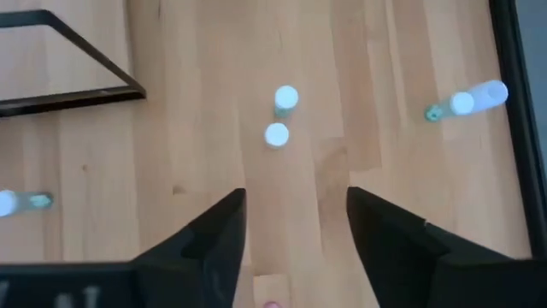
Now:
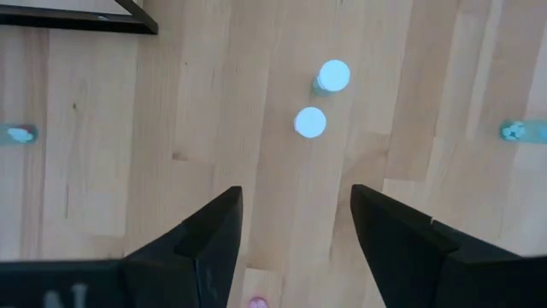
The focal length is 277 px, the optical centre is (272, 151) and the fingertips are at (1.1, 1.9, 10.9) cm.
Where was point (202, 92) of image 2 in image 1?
[188, 134]
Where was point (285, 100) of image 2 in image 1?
[255, 124]
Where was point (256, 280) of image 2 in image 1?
[265, 285]
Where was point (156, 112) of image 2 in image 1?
[154, 158]
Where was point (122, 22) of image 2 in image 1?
[121, 93]
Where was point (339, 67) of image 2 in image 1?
[289, 90]
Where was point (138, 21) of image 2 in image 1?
[133, 90]
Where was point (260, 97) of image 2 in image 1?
[234, 127]
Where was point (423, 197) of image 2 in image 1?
[384, 181]
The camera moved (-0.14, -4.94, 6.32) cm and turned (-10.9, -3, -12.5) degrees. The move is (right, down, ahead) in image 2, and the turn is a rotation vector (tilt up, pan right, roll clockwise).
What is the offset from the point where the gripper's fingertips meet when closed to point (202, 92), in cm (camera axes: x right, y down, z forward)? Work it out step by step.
Same point in image 1: (188, 134)
Lens distortion: small
Without the rotation = (188, 134) rotated by (10.9, 3, 12.5) degrees = (212, 64)
Disparity in y = 64 - 92 = -28 px
Pixels from centre = 64 - 151 = -87 px
Depth = (focal length * move down - pixels from centre * move ahead) / disparity = (277 * (-4.94) - (-87) * 6.32) / (-28) = (-1368.38 - (-549.84)) / (-28) = -818.54 / (-28) = 29.2 cm
Right of the camera = (x - centre x) * depth / focal length = (202 - 272) * 29.2 / 277 = -7.4 cm
Down from the camera = (y - centre y) * depth / focal length = (92 - 151) * 29.2 / 277 = -6.2 cm
From the fingertips = (right, down, depth) - fingertips = (-7.4, -6.2, 29.2) - (1.1, 1.9, 10.9) = (-8.5, -8.1, 18.3) cm
Between the fingers? no
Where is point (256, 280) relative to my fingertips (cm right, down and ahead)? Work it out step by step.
Same point in image 1: (265, 285)
Lens distortion: small
Without the rotation = (265, 285) rotated by (10.9, 3, 12.5) degrees = (258, 222)
Disparity in y = 222 - 280 = -58 px
Pixels from centre = 222 - 151 = 71 px
Depth = (focal length * move down - pixels from centre * move ahead) / disparity = (277 * (-4.94) - 71 * 6.32) / (-58) = (-1368.38 - 448.72) / (-58) = -1817.1 / (-58) = 31.3 cm
Right of the camera = (x - centre x) * depth / focal length = (256 - 272) * 31.3 / 277 = -1.8 cm
Down from the camera = (y - centre y) * depth / focal length = (280 - 151) * 31.3 / 277 = 14.6 cm
From the fingertips = (right, down, depth) - fingertips = (-1.8, 14.6, 31.3) - (1.1, 1.9, 10.9) = (-2.9, 12.7, 20.4) cm
Between the fingers? no
